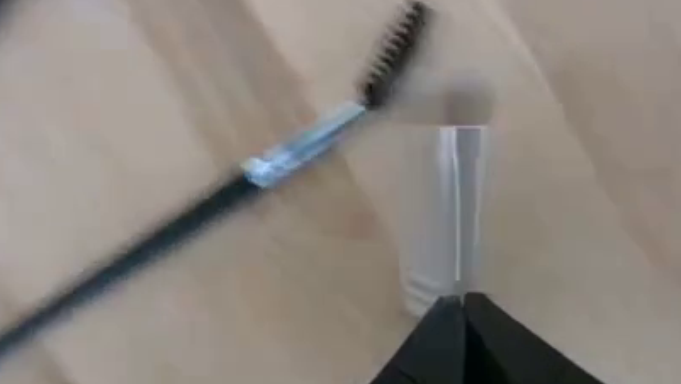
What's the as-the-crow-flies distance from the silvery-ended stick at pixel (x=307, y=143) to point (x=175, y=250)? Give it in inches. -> Approximately 1.7 in.
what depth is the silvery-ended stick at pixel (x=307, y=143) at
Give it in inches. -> Approximately 5.1 in.
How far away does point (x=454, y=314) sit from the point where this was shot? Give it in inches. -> Approximately 3.6 in.
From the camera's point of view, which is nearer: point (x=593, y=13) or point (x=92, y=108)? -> Point (x=593, y=13).
